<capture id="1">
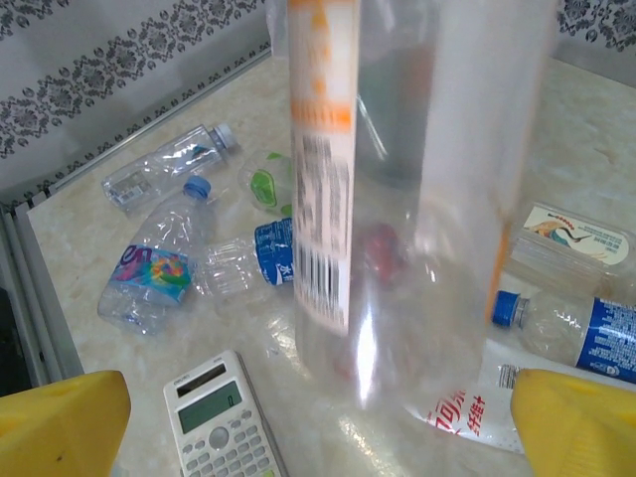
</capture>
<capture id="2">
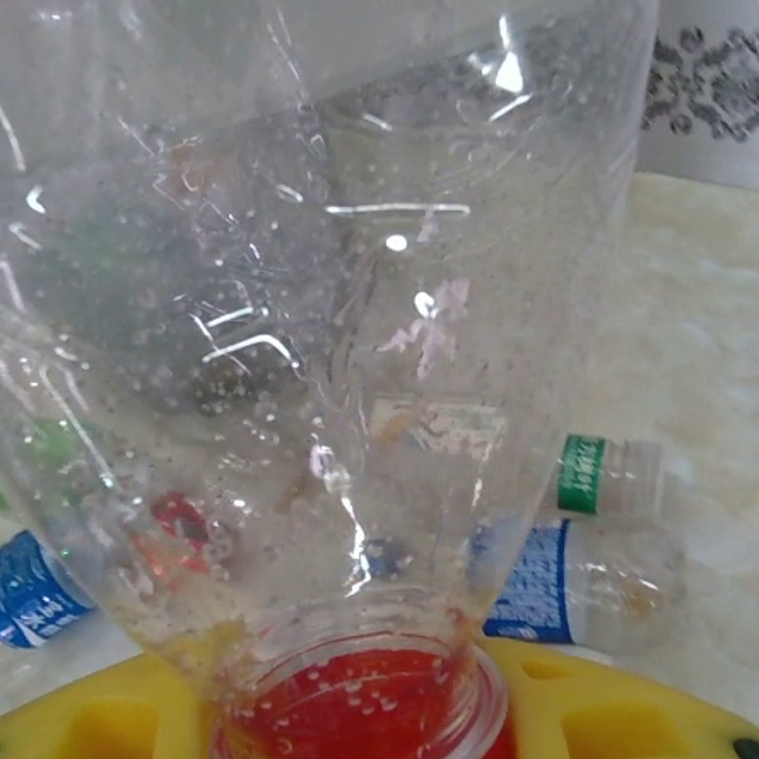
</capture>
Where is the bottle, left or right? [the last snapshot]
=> right
